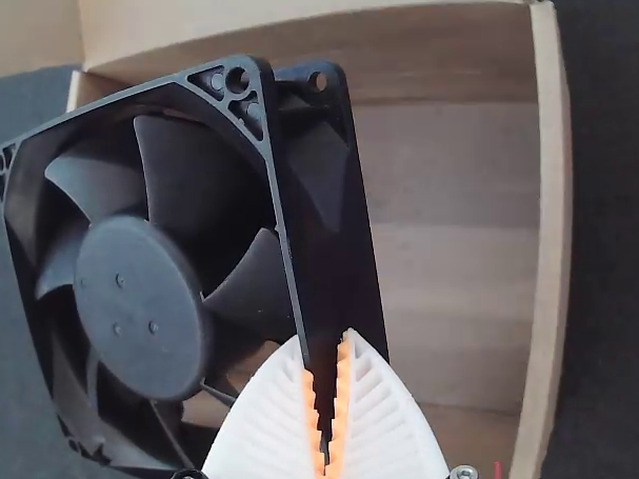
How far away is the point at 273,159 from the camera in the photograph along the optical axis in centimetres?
12.0

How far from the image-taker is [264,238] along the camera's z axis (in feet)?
0.428

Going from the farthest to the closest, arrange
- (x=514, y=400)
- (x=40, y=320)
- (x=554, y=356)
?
(x=514, y=400)
(x=40, y=320)
(x=554, y=356)

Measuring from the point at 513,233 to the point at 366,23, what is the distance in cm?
9.9

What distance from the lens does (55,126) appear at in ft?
0.492

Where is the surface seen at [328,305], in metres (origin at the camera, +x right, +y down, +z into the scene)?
(0.002, 0.015, 0.134)

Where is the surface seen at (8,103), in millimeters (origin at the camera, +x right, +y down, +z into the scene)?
(-240, -107, 376)

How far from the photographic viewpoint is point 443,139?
0.221 m

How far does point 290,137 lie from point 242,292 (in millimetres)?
38

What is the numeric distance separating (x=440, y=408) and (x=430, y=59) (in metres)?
0.130

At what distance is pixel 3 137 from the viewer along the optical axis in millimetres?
375

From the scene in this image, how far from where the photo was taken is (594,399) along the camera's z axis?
19.1cm

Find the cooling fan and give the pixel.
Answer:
[164, 294]

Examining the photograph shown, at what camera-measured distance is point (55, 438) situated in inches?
12.95

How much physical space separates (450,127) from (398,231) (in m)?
0.046

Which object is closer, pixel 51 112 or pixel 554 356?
pixel 554 356

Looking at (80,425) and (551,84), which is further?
(80,425)

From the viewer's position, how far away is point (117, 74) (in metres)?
0.204
